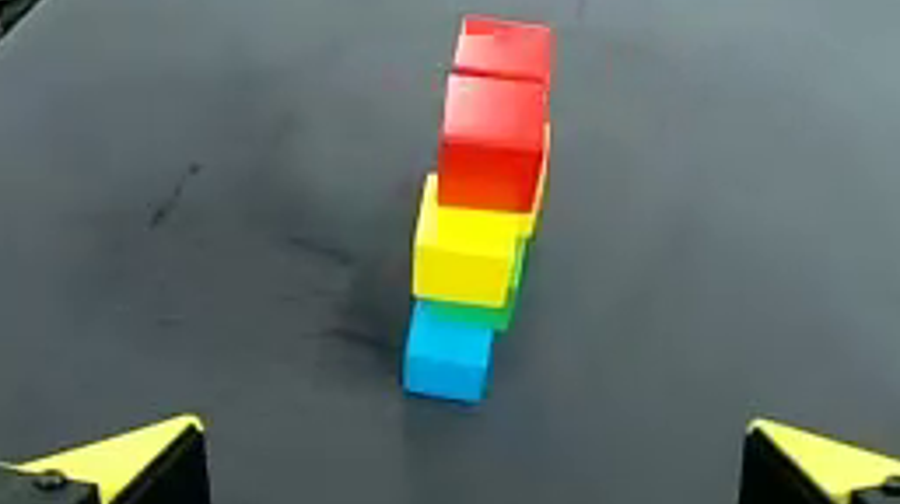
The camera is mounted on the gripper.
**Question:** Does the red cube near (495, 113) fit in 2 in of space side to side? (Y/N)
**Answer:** Y

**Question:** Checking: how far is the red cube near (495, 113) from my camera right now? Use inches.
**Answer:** Around 8.6 in.

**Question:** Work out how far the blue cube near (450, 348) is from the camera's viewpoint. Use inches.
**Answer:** The blue cube near (450, 348) sits about 10.3 in away.

